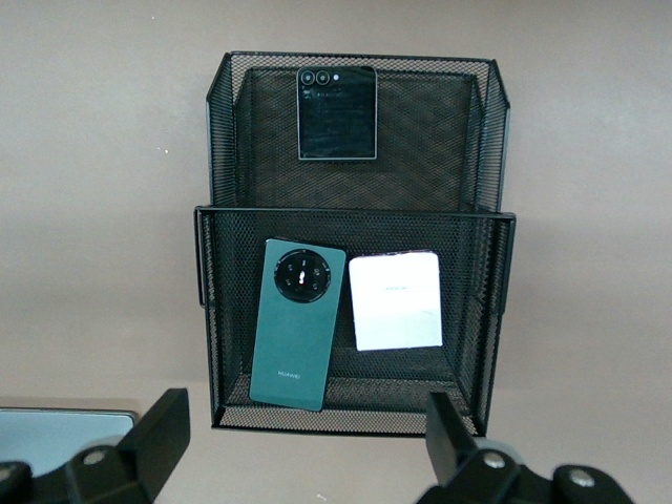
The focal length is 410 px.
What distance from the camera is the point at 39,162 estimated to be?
463mm

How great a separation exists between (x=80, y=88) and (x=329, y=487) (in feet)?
1.91

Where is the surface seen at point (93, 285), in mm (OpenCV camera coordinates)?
(-300, 39, 495)

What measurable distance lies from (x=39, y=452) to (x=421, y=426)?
52.1 cm

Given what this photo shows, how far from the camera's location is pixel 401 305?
1.121 feet

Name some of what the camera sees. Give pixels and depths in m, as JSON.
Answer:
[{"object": "black phone", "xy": [336, 113], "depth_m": 0.377}]

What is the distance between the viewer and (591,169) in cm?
45.1

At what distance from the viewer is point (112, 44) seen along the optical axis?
0.43 metres

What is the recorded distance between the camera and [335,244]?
35.3 centimetres

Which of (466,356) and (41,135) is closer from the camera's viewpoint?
(466,356)

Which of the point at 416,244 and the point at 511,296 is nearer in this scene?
the point at 416,244

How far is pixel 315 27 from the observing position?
0.43 m

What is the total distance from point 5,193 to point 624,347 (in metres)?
0.77

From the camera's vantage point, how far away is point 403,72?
42.4 cm

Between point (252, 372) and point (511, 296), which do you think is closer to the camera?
point (252, 372)

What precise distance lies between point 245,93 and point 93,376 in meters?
0.41

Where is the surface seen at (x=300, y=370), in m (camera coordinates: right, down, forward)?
(-0.034, 0.105, 0.366)

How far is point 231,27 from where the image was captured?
0.43 metres
